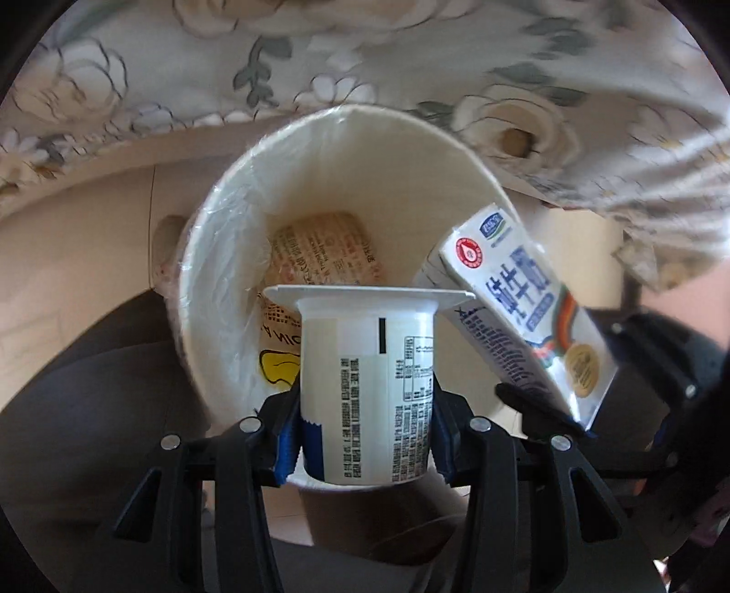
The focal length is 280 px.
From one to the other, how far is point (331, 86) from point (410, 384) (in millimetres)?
142

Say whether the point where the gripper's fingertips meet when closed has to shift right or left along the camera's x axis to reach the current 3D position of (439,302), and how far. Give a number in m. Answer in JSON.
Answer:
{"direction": "right", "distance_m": 0.022}

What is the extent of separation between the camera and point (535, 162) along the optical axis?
0.153 m

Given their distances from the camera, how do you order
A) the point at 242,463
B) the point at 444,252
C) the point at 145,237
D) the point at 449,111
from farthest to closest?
1. the point at 145,237
2. the point at 449,111
3. the point at 444,252
4. the point at 242,463

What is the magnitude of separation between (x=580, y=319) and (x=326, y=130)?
0.573ft

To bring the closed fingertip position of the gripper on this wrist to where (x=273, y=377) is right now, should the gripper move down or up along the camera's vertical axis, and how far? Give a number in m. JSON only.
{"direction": "down", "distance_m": 0.034}

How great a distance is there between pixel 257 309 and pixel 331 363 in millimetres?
228

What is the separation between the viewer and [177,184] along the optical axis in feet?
1.048

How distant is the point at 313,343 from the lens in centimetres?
8.1

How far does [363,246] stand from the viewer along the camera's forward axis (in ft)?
1.373

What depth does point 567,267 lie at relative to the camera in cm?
63.4

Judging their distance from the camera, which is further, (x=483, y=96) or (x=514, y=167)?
(x=514, y=167)

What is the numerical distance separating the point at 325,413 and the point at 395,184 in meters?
0.218

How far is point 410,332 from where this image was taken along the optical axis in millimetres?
79

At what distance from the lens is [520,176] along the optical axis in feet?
0.596

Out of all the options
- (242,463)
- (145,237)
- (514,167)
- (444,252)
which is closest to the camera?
(242,463)

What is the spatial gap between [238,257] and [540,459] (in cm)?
21.6

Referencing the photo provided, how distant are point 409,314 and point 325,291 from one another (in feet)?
0.081

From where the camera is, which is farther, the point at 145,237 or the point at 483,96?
the point at 145,237

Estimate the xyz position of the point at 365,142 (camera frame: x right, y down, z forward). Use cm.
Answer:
(-0.2, -11.0, 16.8)

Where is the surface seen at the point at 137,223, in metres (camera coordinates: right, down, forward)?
(-0.354, -0.122, 0.306)

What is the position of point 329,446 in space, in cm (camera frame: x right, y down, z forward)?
(-1.2, 4.3, 7.5)

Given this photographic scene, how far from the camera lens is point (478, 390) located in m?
0.219

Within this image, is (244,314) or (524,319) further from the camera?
(244,314)

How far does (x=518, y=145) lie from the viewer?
145mm

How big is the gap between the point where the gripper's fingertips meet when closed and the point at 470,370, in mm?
145

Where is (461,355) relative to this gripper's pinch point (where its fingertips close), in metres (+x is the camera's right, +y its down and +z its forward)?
(0.089, 0.015, 0.124)
